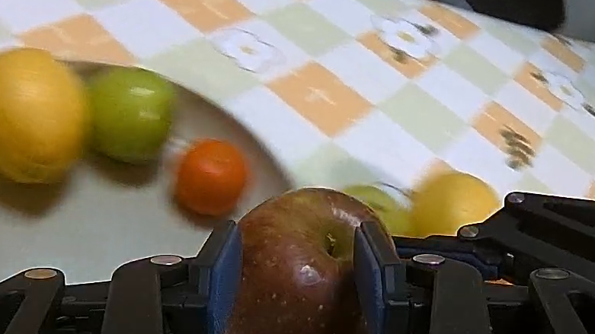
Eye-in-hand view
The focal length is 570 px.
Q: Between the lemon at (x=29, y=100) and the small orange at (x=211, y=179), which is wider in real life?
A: lemon
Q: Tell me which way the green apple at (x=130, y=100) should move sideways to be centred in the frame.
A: right
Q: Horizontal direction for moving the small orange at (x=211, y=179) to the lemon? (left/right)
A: left
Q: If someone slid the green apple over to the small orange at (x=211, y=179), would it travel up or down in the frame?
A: down
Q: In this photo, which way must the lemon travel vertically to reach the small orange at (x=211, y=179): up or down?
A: down
